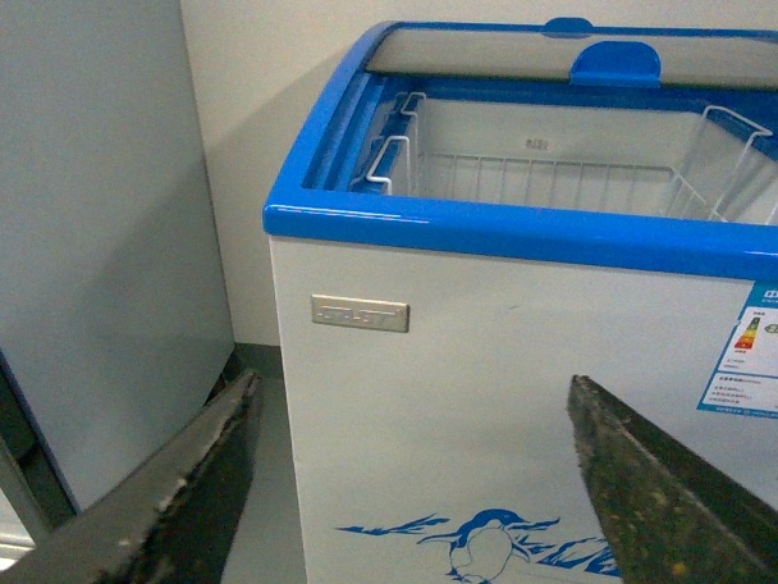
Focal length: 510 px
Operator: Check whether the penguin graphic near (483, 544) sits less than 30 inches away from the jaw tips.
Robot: yes
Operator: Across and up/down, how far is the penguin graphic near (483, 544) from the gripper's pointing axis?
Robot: 3.9 inches right, then 14.9 inches down
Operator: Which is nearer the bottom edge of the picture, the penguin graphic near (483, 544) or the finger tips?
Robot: the penguin graphic near (483, 544)
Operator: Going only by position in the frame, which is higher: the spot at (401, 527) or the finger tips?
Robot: the finger tips
